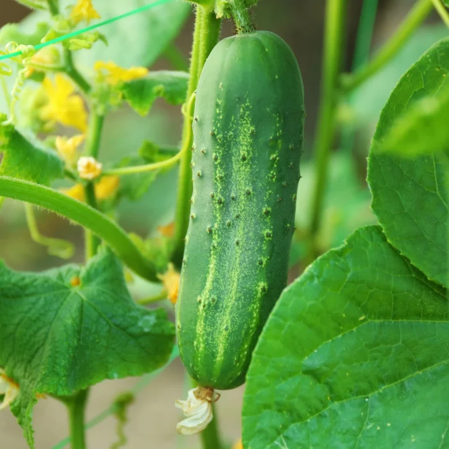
pixel <403, 323> depth from viewpoint: 32.1 cm
more distant: the yellow flower at pixel <63, 104> or the green cucumber at pixel <238, 203>: The yellow flower
distance from the green leaf at pixel <156, 90> to the green cucumber at pixel <238, 203>: 8.2 cm
